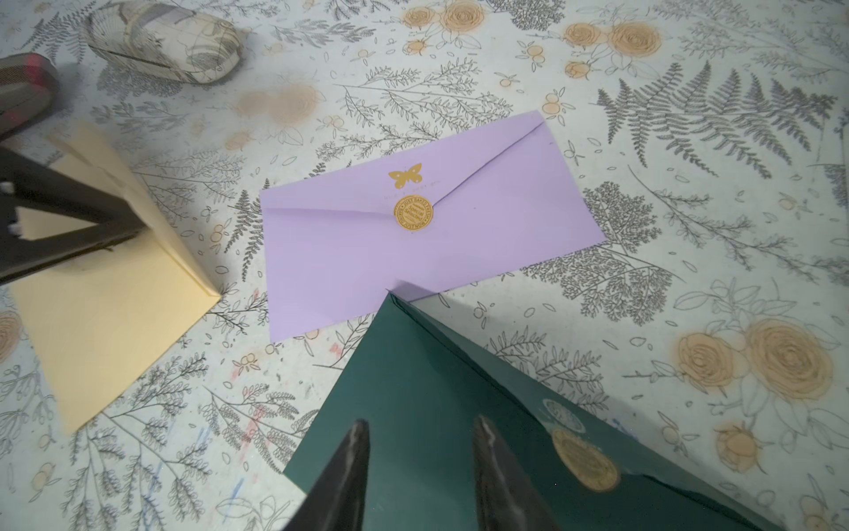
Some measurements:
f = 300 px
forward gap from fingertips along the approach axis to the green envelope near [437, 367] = 67 millimetres.
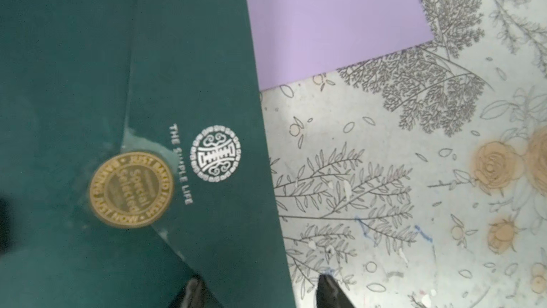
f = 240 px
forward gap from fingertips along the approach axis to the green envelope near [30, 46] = 14 millimetres.
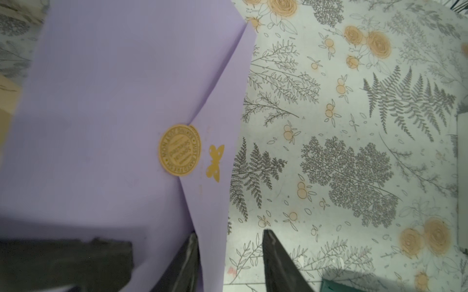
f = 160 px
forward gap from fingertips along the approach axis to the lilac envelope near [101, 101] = 5 millimetres.
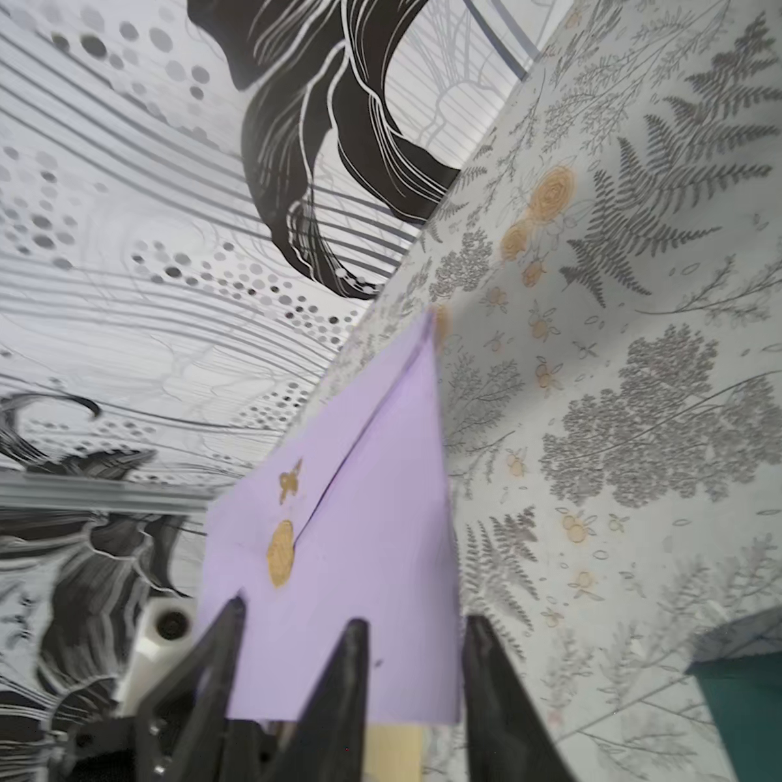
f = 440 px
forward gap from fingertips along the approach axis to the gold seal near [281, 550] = 82 millimetres.
